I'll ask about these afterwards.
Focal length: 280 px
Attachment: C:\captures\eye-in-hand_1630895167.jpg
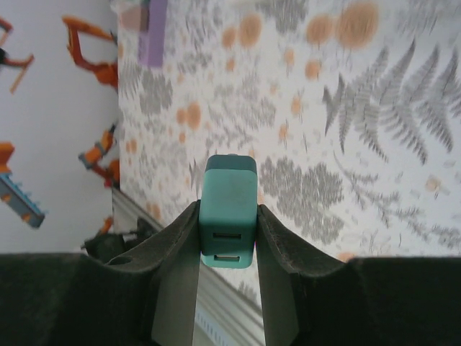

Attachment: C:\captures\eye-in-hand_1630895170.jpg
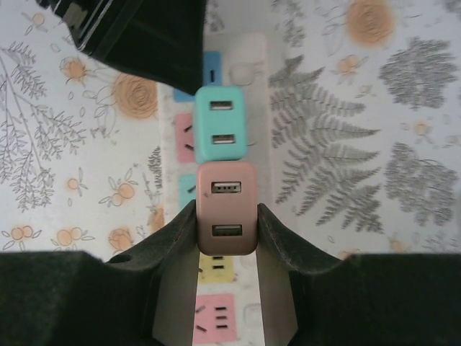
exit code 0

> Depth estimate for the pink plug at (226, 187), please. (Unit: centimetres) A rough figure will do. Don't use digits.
Eleven centimetres.
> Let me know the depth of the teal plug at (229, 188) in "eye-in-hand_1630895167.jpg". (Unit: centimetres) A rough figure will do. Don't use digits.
Thirteen centimetres.
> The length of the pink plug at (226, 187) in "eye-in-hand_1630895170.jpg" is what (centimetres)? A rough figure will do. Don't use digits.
Four centimetres.
